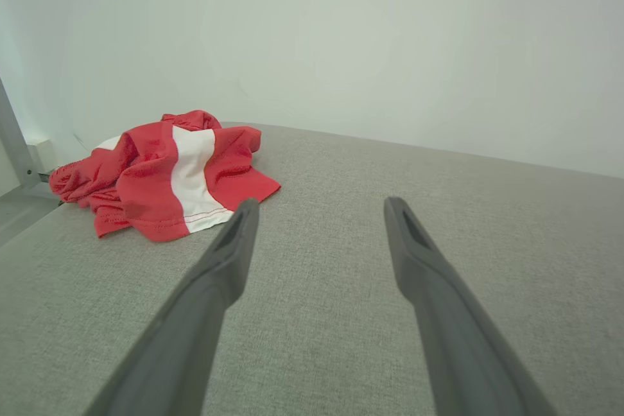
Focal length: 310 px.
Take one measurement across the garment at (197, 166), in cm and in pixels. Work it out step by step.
True size ≈ 18.3 cm
Endpoints: (90, 207), (259, 144)
Size in the image = √((259 - 90)² + (207 - 144)²) = 180 px
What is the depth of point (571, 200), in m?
0.371
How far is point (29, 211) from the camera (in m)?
0.814
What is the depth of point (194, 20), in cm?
62.3
